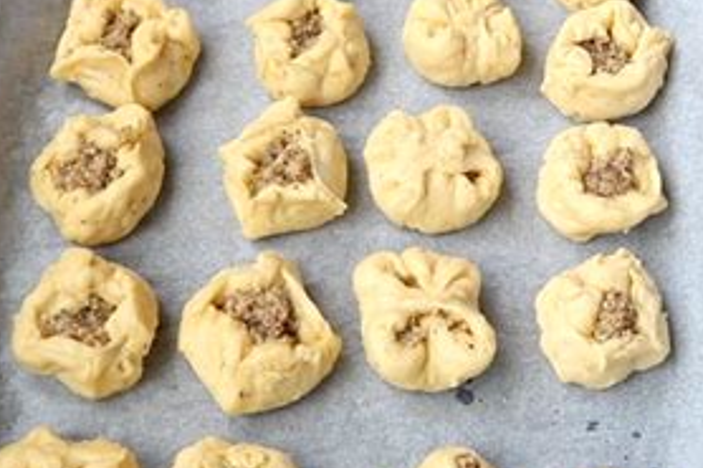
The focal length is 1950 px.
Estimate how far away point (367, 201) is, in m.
0.850
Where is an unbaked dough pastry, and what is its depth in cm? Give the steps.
Position in the image: (256, 337)
Opposite edges: (218, 274), (294, 400)
Span in pixels = √((294 - 218)² + (400 - 274)²) = 147 px
Real span ≈ 6.0 cm
Depth = focal length · real span / span in pixels = 1950 · 6.0 / 147 = 79.6 cm
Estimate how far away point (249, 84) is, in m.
0.870
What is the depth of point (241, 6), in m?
0.889
